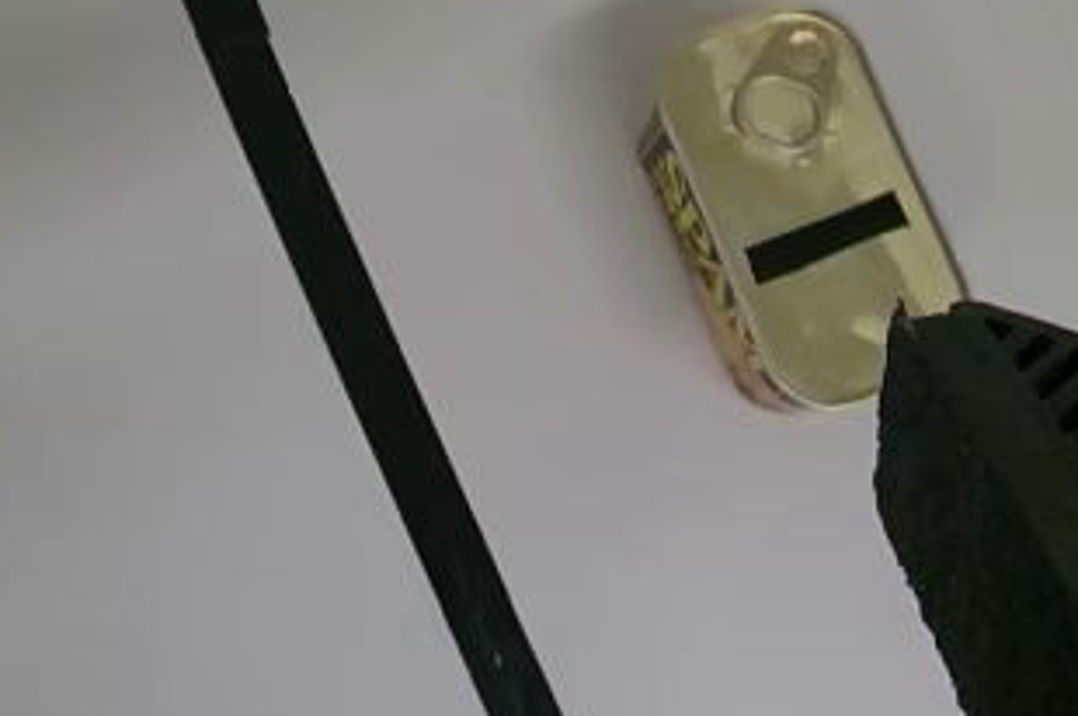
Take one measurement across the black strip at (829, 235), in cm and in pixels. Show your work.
Actual span: about 4.0 cm
Opposite edges: (754, 266), (899, 208)
Span in pixels = sqrt((899 - 754)^2 + (266 - 208)^2) = 156 px
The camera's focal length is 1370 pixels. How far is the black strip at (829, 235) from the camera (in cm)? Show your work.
Depth = focal length * actual span / span in pixels = 1370 * 4.0 / 156 = 35.1 cm
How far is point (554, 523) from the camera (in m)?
0.370
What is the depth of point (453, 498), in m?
0.370
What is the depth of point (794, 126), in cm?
34.6
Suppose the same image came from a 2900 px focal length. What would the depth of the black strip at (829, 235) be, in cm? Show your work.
Depth = focal length * actual span / span in pixels = 2900 * 4.0 / 156 = 74.4 cm
